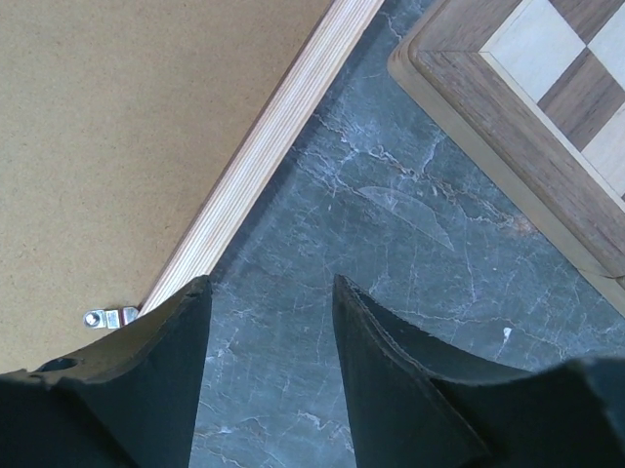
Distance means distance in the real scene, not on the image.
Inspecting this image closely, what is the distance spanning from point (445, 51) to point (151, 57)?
113 mm

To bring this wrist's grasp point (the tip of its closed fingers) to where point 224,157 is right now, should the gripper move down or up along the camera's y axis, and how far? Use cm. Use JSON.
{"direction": "up", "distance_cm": 4.9}

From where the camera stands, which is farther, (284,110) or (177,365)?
(284,110)

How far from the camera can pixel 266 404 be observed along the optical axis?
0.200m

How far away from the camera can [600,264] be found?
201mm

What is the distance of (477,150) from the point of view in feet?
0.625

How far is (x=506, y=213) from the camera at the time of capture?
0.213 m

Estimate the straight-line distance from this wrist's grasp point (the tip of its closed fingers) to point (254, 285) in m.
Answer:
0.043

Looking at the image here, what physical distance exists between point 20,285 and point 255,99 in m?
0.121

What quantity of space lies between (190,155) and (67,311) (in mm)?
82

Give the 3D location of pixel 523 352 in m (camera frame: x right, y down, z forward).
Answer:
(0.109, 0.062, 0.229)

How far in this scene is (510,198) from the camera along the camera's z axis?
0.686 feet

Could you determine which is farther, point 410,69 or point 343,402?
point 343,402

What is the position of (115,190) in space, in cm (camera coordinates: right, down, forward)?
(-7.9, -1.7, 16.2)

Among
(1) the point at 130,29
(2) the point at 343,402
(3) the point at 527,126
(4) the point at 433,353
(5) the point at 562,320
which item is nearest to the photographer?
(4) the point at 433,353

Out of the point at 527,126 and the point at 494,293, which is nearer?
the point at 527,126

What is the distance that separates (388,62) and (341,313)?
11.5 cm

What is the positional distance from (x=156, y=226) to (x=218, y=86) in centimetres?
6.2

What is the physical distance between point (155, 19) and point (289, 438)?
0.195 meters

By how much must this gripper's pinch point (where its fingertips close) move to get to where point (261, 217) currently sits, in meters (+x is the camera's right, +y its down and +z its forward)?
(-0.008, -0.025, 0.037)

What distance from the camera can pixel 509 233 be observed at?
0.215m

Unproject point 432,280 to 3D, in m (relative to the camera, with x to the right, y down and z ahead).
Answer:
(0.057, 0.022, 0.210)

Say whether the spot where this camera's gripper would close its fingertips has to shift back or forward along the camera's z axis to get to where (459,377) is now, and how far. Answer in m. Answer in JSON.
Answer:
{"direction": "back", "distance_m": 0.085}

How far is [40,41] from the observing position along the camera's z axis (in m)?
0.146

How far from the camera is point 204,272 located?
165 millimetres

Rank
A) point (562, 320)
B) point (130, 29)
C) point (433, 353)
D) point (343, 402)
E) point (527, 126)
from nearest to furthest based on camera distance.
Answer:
point (433, 353), point (130, 29), point (527, 126), point (343, 402), point (562, 320)

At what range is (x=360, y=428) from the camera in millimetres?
101
